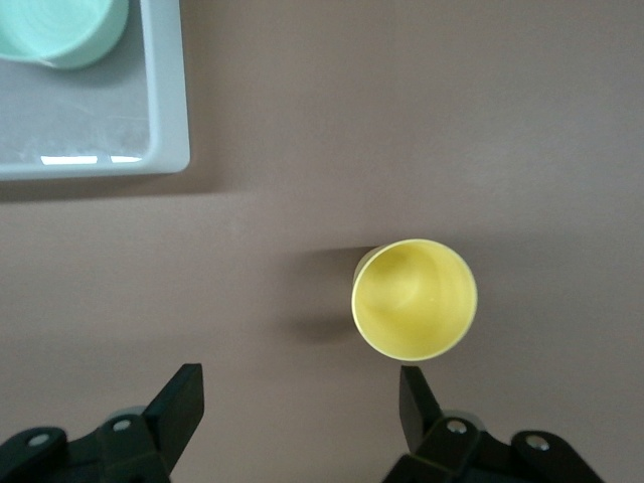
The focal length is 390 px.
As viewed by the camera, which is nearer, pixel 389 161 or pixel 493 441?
pixel 493 441

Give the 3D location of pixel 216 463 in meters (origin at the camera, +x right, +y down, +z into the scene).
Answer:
(-0.090, 0.181, 0.323)

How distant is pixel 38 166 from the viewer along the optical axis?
0.279m

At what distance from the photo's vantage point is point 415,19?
307mm

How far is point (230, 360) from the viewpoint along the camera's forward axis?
317 millimetres

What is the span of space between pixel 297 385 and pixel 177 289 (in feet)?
0.411

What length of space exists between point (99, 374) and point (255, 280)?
0.480ft

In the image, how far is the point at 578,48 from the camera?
318 millimetres

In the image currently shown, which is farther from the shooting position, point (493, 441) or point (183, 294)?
point (183, 294)

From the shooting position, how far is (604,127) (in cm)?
32.5

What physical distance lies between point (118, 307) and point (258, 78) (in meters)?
0.211

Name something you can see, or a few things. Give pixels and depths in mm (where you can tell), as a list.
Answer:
- clear box (166, 112)
- mint-green bowl (61, 30): 289 mm
- yellow cup (414, 300): 314 mm

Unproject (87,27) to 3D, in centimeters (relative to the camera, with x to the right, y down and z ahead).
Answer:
(-17.8, -16.3, 28.9)

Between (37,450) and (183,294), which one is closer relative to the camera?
(37,450)

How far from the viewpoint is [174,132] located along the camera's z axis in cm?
24.6

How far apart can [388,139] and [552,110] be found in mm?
140

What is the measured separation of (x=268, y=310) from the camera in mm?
316

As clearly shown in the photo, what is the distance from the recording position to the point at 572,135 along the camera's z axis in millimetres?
323
